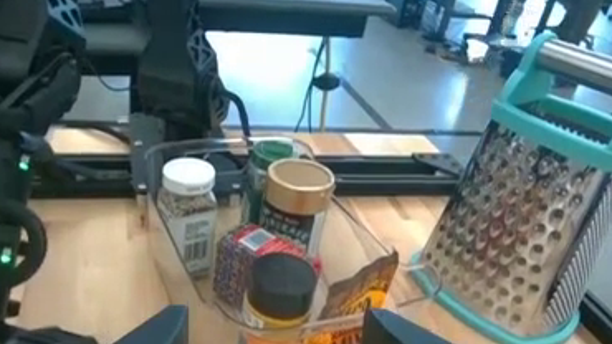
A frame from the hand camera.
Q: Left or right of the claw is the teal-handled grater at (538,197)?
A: From what I can see, right.
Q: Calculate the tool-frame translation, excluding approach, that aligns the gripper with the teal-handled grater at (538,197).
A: You'd move 237 mm to the right and 70 mm down.
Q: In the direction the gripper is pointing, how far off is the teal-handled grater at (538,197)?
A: 326 mm along the approach axis.
